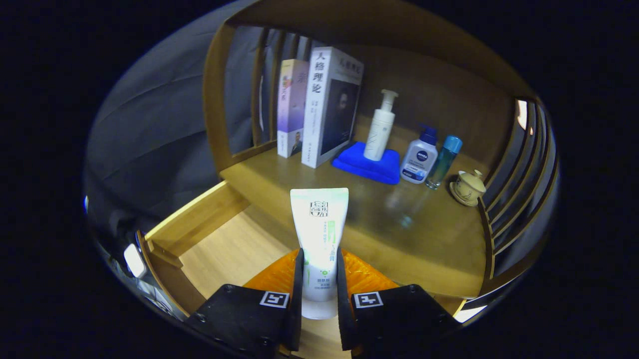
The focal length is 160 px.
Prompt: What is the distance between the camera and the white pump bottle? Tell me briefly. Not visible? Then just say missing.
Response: Roughly 285 mm from the viewpoint.

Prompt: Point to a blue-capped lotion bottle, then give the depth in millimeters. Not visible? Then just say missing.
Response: column 419, row 157, 262 mm

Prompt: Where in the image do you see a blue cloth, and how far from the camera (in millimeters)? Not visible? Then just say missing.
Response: column 370, row 164, 302 mm

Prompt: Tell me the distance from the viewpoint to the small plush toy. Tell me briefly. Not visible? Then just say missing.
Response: missing

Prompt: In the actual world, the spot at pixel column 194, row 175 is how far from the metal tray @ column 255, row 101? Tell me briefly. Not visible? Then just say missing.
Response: missing

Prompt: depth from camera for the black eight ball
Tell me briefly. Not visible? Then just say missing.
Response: missing

